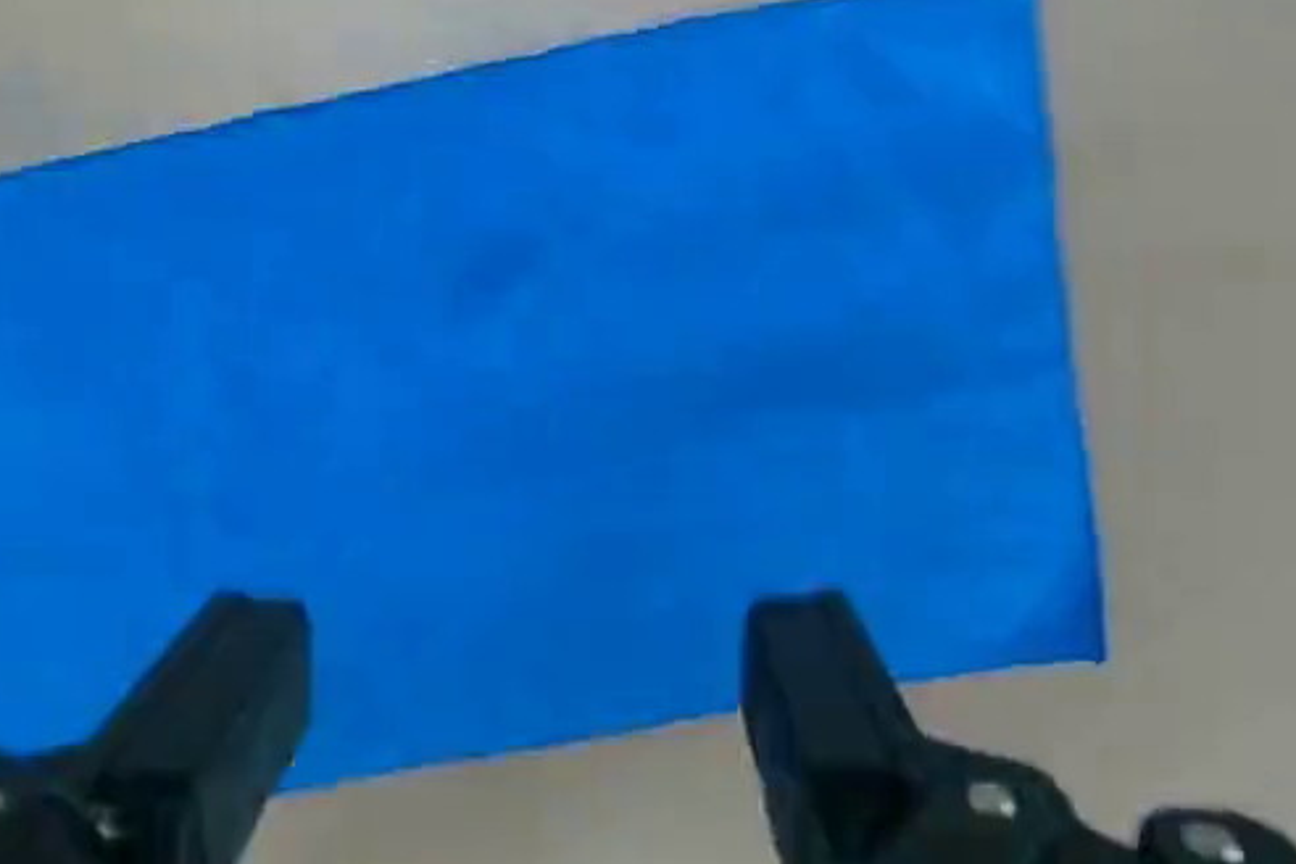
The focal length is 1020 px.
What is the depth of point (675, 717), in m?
0.527
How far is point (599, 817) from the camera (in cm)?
54.1
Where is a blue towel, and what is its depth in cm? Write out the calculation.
Position in the image: (528, 362)
Edges: (349, 98), (457, 758)
Apparent span = sqrt((457 - 349)^2 + (758 - 98)^2) = 669 px
True span ≈ 34.2 cm
Depth = focal length * true span / apparent span = 1020 * 34.2 / 669 = 52.1 cm
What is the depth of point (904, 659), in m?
0.520
